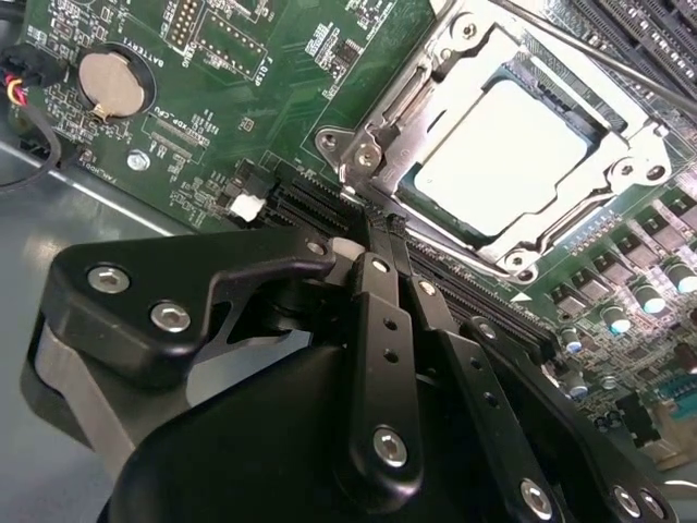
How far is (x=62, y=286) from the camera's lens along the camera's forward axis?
0.215 feet

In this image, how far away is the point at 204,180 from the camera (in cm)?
15.7

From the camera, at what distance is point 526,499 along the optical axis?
63 mm

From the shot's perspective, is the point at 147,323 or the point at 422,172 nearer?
the point at 147,323

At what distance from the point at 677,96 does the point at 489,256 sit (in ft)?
0.24

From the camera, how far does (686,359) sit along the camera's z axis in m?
0.18

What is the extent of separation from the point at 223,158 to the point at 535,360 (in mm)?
154

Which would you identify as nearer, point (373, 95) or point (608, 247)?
point (373, 95)

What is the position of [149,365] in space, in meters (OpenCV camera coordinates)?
(-0.030, 0.016, 0.065)

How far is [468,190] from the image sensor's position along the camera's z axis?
0.469 feet

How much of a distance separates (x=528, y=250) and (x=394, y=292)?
72mm

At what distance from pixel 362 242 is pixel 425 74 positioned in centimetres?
5.4

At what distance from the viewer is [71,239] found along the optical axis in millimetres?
143

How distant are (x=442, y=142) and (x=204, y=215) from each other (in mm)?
93

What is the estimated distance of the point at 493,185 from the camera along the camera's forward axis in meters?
0.14

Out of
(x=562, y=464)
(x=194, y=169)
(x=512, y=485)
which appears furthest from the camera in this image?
(x=194, y=169)

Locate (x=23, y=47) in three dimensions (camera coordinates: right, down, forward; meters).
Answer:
(-0.097, -0.064, 0.128)

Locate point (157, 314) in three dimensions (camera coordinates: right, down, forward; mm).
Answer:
(-30, 9, 69)

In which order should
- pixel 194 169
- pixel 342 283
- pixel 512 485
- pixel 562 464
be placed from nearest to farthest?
pixel 512 485
pixel 562 464
pixel 342 283
pixel 194 169

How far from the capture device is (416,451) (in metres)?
0.06

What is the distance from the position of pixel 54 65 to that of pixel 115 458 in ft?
0.42

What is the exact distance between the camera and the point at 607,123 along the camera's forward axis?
129 millimetres

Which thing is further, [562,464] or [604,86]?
[604,86]
